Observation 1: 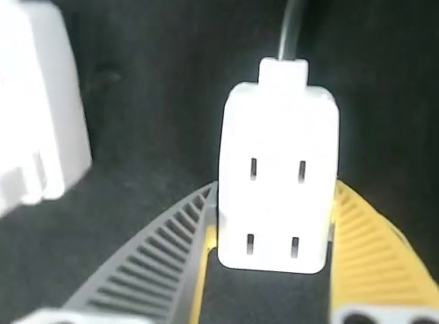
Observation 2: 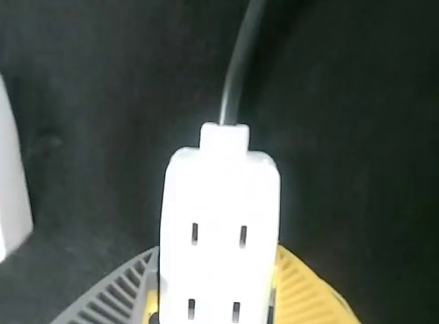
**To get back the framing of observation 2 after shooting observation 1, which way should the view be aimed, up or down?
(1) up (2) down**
1

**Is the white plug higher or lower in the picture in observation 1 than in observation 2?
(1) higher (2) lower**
1

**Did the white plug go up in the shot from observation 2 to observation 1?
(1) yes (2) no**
1

